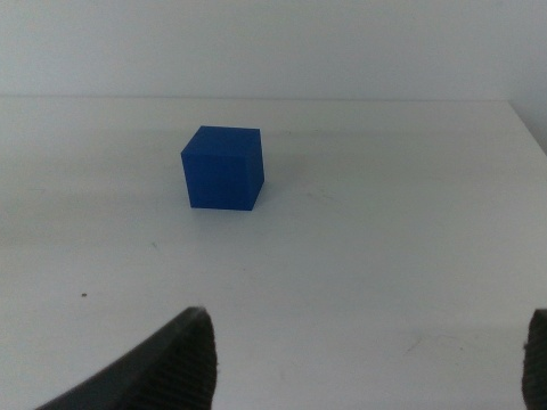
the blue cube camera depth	40.4cm
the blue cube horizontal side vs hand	Left
